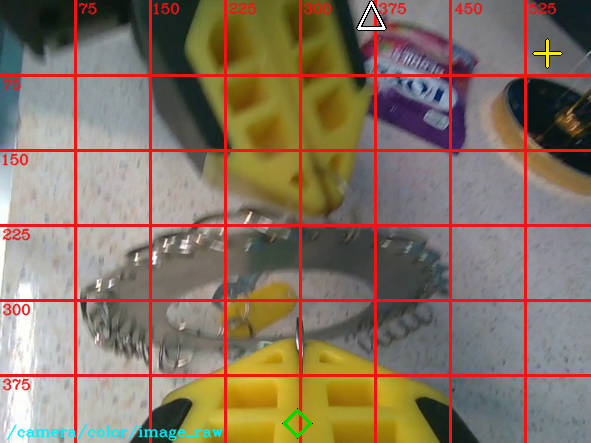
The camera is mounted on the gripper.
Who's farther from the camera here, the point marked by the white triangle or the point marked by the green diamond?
The point marked by the white triangle.

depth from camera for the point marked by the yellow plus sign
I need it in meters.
0.500 m.

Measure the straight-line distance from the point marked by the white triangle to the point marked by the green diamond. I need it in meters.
0.503 m.

